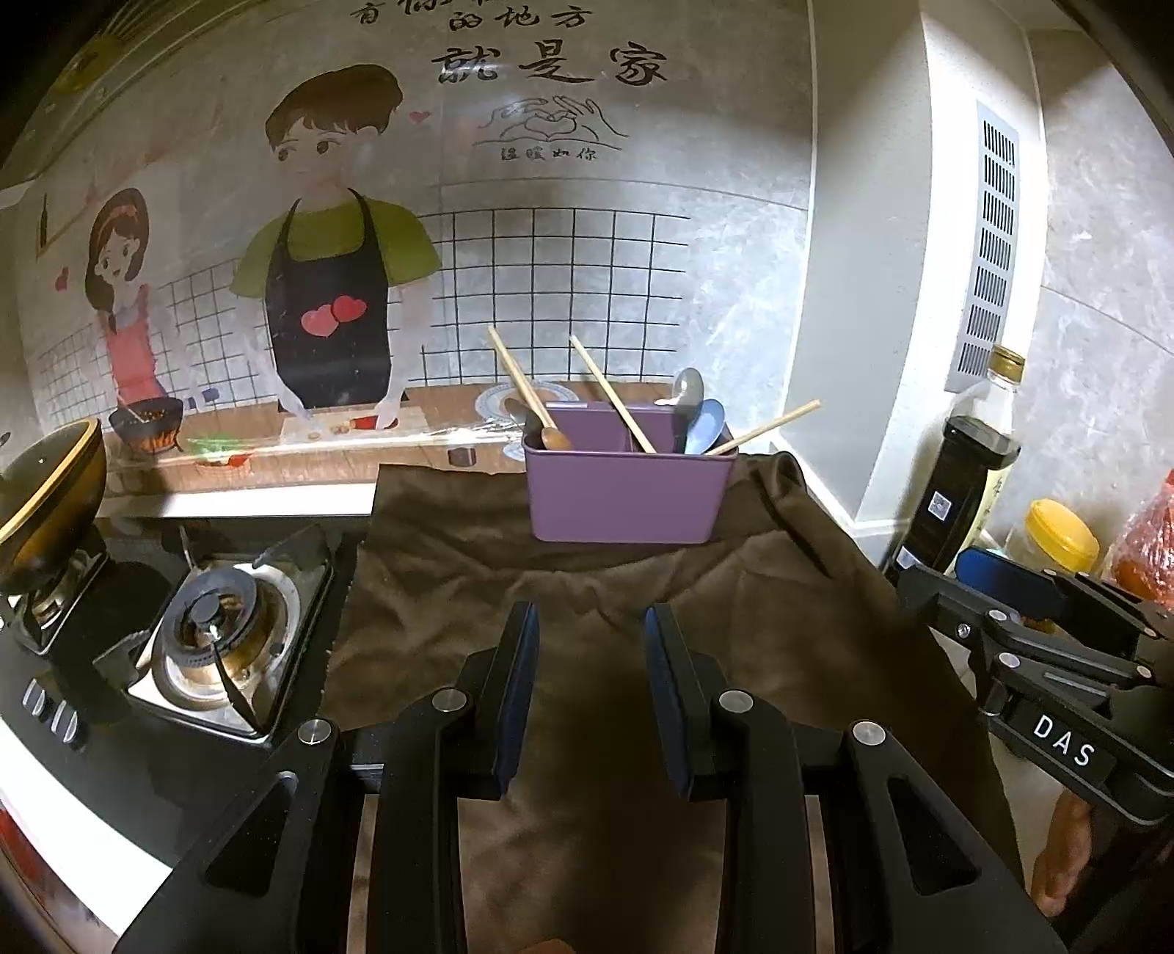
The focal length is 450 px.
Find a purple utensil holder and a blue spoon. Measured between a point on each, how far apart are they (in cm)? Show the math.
Purple utensil holder: pixel (601, 492), depth: about 39.7 cm
Blue spoon: pixel (706, 425), depth: about 41.0 cm
Gap across the image: about 11.7 cm
Depth gap = 41.0 - 39.7 = 1.3 cm
Distance = sqrt(gap across the image^2 + depth gap^2) = sqrt(11.7^2 + 1.3^2) = 11.8 cm
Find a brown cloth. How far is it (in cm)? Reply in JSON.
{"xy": [593, 856], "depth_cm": 19.7}
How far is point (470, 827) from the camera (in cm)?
20.7
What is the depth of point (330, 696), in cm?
26.6
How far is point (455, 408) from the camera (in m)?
0.495
